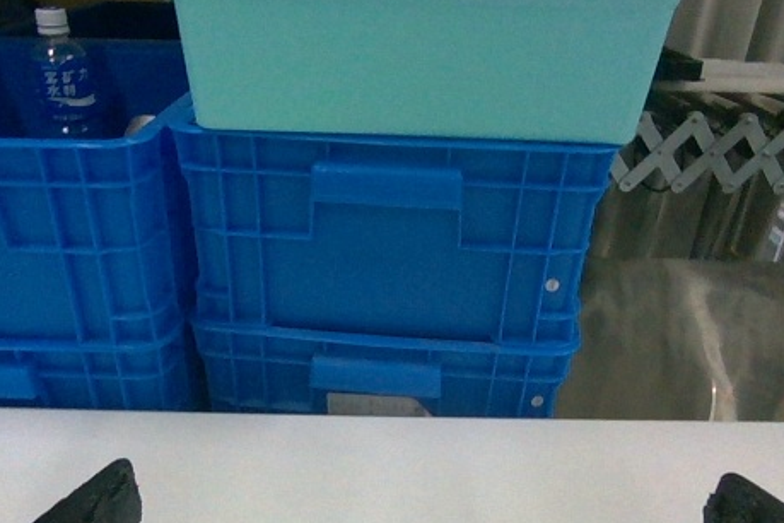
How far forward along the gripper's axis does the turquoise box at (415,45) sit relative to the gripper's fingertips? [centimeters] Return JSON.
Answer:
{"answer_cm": 38.7}
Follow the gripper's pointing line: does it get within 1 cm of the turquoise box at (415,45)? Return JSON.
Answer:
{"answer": false}
